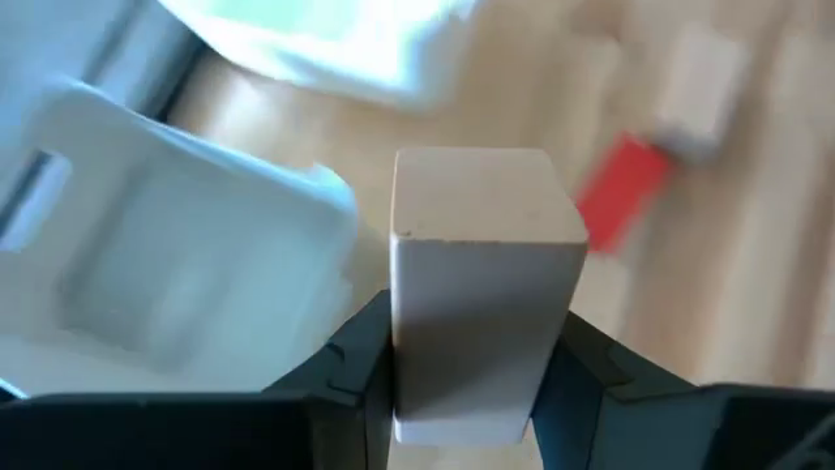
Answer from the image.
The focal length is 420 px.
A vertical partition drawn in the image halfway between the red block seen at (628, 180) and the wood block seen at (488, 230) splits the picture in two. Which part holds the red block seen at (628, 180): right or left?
right
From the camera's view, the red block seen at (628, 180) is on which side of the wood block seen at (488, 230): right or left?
right
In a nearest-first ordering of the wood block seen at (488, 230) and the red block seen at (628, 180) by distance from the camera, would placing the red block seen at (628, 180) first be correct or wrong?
wrong
